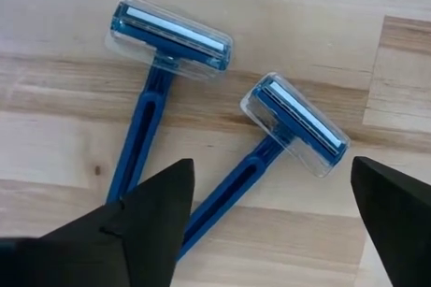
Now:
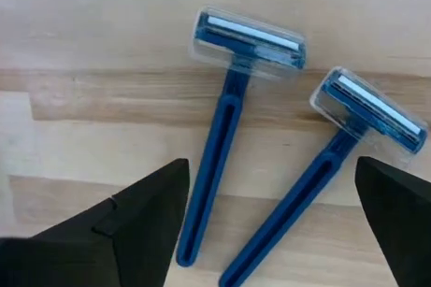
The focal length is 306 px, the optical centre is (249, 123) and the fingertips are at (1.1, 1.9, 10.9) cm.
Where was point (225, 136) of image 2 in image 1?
[146, 134]
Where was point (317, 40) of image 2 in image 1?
[242, 42]
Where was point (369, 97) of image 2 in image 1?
[297, 106]
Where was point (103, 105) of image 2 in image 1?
[9, 92]
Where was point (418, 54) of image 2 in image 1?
[339, 65]
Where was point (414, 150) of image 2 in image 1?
[333, 163]
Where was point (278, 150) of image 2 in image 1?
[201, 151]
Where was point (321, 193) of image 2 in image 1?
[243, 196]
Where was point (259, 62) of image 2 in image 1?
[182, 60]
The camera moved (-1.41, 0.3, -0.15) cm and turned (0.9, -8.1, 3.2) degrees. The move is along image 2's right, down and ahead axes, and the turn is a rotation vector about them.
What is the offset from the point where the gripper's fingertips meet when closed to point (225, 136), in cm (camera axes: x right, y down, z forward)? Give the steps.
Same point in image 1: (146, 134)
Lens distortion: small
Without the rotation = (146, 134) rotated by (-0.9, 8.1, -3.2) degrees = (193, 143)
Shift in x = 193 - 225 = -32 px
Pixels from centre = 193 - 249 = -56 px
Depth = (focal length * move right - pixels from centre * move ahead) / shift = (306 * (-1.41) - (-56) * (-0.15)) / (-32) = (-431.46 - 8.4) / (-32) = -439.86 / (-32) = 13.7 cm
Right of the camera = (x - centre x) * depth / focal length = (225 - 249) * 13.7 / 306 = -1.1 cm
Down from the camera = (y - centre y) * depth / focal length = (136 - 123) * 13.7 / 306 = 0.6 cm
Offset = (right, down, depth) - fingertips = (-1.1, 0.6, 13.7) - (1.1, 1.9, 10.9) = (-2.2, -1.3, 2.8) cm
Between the fingers? no
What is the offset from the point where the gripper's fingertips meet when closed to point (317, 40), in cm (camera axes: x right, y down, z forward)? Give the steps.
Same point in image 1: (242, 42)
Lens distortion: small
Without the rotation = (242, 42) rotated by (-0.9, 8.1, -3.2) degrees = (281, 46)
Shift in x = 281 - 317 = -36 px
Pixels from centre = 281 - 249 = 32 px
Depth = (focal length * move right - pixels from centre * move ahead) / shift = (306 * (-1.41) - 32 * (-0.15)) / (-36) = (-431.46 - (-4.8)) / (-36) = -426.66 / (-36) = 11.9 cm
Right of the camera = (x - centre x) * depth / focal length = (317 - 249) * 11.9 / 306 = 2.6 cm
Down from the camera = (y - centre y) * depth / focal length = (40 - 123) * 11.9 / 306 = -3.2 cm
Offset = (right, down, depth) - fingertips = (2.6, -3.2, 11.9) - (1.1, 1.9, 10.9) = (1.5, -5.1, 1.0) cm
Between the fingers? no
